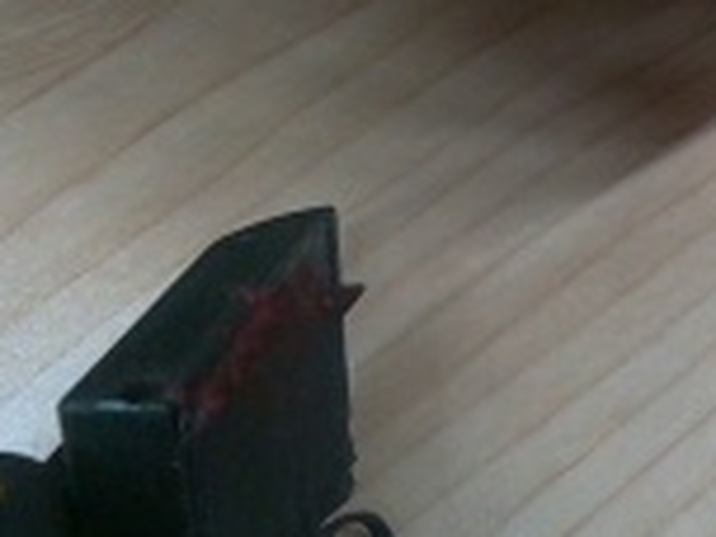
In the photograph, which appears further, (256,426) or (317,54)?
(317,54)

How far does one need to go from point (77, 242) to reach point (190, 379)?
5.8 centimetres

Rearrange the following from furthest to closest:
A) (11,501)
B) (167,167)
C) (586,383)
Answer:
1. (167,167)
2. (586,383)
3. (11,501)

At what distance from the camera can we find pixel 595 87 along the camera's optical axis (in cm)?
11.9

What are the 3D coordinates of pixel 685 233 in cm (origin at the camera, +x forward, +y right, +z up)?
(10.9, 3.6, 0.4)

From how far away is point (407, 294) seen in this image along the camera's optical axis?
11.2 cm

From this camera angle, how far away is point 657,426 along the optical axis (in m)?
0.100

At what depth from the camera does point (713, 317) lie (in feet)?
0.341

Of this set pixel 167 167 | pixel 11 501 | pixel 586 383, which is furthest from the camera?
pixel 167 167

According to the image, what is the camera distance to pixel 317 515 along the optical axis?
95 mm

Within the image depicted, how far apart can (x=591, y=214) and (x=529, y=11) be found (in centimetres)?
2.9

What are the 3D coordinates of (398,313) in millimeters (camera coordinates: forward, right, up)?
(111, 5, -5)

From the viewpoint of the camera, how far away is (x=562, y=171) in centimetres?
11.5

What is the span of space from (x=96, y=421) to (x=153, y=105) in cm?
6.8

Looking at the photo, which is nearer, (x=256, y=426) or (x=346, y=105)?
(x=256, y=426)

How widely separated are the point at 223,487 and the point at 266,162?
0.058m

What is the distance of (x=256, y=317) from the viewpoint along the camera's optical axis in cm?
7.6

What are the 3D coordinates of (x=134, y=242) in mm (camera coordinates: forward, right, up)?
(120, -24, 3)

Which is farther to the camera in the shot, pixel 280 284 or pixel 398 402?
pixel 398 402

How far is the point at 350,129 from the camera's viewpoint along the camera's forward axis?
12.2cm

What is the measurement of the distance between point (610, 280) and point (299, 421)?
0.042 meters

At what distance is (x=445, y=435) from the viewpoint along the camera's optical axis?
104mm
